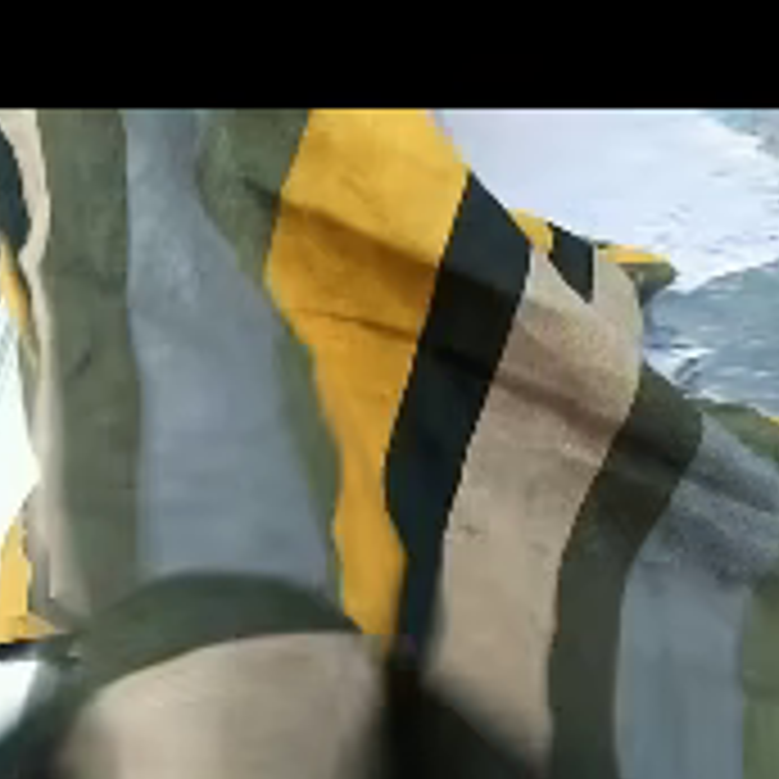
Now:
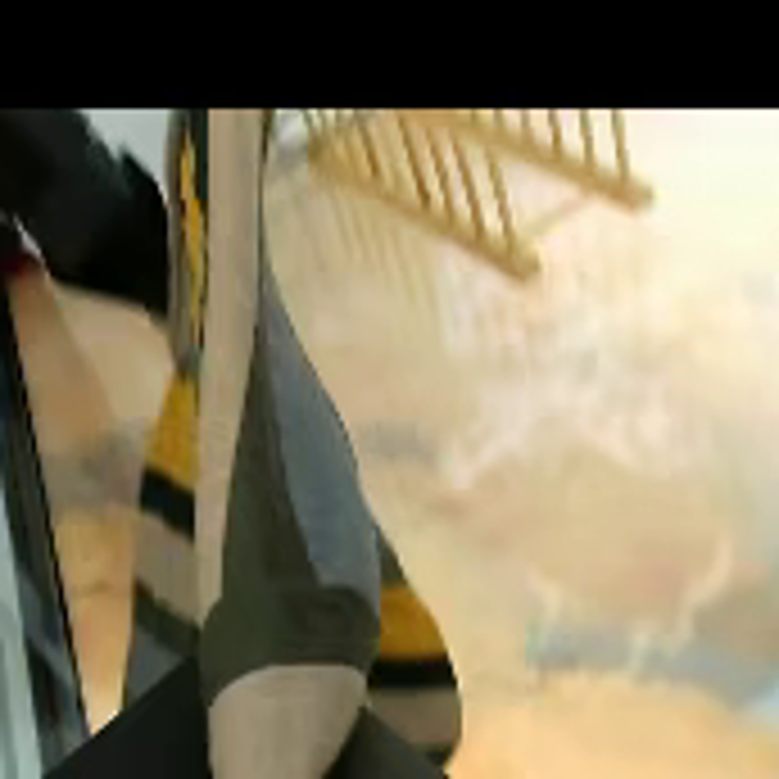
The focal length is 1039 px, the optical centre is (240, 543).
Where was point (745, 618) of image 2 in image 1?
out of view
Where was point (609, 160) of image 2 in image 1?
out of view
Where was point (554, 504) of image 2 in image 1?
out of view
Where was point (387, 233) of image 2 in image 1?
out of view
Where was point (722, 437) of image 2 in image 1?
out of view
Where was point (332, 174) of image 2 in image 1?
out of view
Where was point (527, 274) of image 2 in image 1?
out of view
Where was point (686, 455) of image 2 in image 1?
out of view
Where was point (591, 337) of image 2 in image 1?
out of view
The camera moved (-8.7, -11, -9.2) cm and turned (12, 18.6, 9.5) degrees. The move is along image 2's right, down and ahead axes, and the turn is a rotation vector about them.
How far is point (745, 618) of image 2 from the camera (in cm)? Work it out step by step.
Same point in image 1: out of view, so can't triangulate
Estimated depth: about 49.3 cm
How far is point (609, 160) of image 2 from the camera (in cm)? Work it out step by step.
Same point in image 1: out of view, so can't triangulate
Estimated depth: about 79.1 cm
